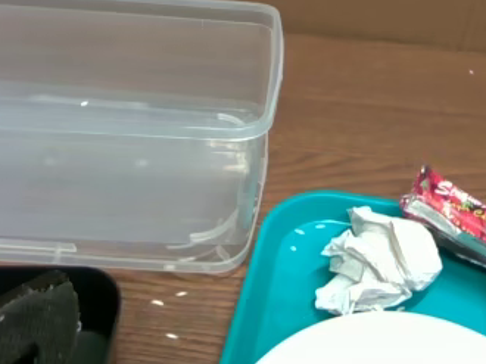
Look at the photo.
Across and up/down, how far is the plate near [379, 357] from where the TCP is pointing? Measure in millimeters.
Answer: 38 mm to the right / 140 mm down.
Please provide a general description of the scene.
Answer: A clear plastic container stands on a brown wood-grain surface beside a teal tray. The tray holds a crumpled white tissue, a shiny red wrapper and part of a smooth white object with a curved edge. A dark object is partly visible at the lower left, and small white scraps are scattered on the surface.
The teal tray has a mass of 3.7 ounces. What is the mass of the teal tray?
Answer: The mass of the teal tray is 3.7 ounces.
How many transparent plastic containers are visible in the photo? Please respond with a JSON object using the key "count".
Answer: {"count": 1}
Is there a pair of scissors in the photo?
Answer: No, there is not.
